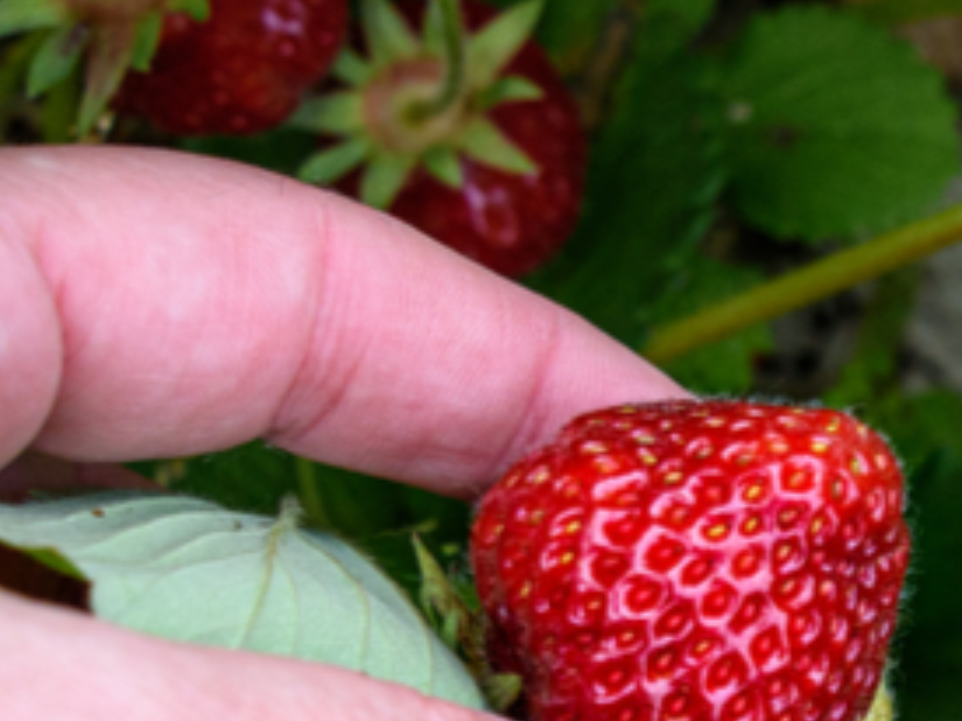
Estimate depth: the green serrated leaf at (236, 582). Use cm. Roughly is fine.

22

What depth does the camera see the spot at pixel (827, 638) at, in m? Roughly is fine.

0.22

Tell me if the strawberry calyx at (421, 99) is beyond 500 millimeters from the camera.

No.

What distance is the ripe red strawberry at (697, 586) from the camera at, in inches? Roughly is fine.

9

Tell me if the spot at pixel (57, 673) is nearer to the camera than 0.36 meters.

Yes.

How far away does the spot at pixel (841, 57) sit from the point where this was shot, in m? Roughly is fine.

0.38

